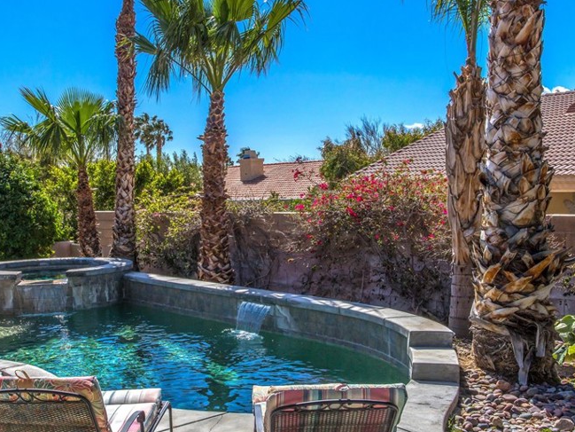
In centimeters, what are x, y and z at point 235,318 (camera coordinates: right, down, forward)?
(-91, 177, 1049)

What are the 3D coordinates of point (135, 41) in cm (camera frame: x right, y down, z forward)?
(-304, -350, 1192)

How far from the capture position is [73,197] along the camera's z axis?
2081cm

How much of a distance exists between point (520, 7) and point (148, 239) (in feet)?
37.1

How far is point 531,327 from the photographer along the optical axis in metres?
6.08

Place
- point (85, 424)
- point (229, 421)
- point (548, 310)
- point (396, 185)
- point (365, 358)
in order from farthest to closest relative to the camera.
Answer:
point (396, 185) → point (365, 358) → point (548, 310) → point (229, 421) → point (85, 424)

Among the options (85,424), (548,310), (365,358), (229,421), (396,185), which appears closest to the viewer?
(85,424)

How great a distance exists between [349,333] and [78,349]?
395 centimetres

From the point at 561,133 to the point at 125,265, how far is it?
13.6 metres

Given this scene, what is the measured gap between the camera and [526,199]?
19.8 feet

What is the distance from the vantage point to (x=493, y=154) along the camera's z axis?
6.22 m

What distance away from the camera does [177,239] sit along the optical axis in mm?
14294

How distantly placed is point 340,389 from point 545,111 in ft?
67.1

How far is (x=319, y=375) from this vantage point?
7.41m

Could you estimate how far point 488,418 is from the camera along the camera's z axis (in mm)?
5284

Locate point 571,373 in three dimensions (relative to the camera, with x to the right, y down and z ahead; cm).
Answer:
(304, 169, 652)

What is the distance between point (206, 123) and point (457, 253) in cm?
615

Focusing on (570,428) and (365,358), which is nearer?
(570,428)

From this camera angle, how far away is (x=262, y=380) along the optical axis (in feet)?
23.6

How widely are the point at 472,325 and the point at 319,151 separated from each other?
116 feet

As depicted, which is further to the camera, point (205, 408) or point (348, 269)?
point (348, 269)

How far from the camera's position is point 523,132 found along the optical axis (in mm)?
6071
